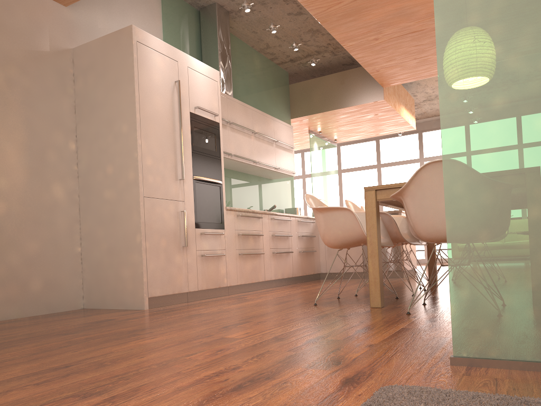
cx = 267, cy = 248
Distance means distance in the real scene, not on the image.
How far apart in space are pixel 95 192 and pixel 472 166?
325 cm

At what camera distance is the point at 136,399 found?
130 centimetres

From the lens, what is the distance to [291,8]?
572 centimetres

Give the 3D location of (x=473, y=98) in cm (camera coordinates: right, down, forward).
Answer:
(65, -47, 148)

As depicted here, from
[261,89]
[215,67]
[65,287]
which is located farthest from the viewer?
[261,89]

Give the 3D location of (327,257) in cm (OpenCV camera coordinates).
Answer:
(86, 13, 667)

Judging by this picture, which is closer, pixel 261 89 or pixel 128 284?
pixel 128 284

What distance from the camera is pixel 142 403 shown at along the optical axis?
1.26 m

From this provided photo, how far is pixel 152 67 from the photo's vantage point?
390 centimetres

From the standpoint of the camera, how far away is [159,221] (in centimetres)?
388

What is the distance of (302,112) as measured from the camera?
762cm

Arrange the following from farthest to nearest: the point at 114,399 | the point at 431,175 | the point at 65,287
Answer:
1. the point at 65,287
2. the point at 431,175
3. the point at 114,399

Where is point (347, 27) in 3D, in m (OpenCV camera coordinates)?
(0.87, -2.38, 5.01)

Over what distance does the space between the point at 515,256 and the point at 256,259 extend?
3.88m

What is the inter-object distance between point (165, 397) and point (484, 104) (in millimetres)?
1308

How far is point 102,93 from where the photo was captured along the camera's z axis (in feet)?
12.8

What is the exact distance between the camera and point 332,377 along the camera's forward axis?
144 cm

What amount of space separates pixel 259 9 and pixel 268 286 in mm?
3379

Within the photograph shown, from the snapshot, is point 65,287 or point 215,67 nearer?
point 65,287

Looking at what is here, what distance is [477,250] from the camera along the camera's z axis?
147 cm

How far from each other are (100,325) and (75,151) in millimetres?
1875

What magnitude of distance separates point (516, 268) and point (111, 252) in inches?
126

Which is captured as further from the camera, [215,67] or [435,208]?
[215,67]
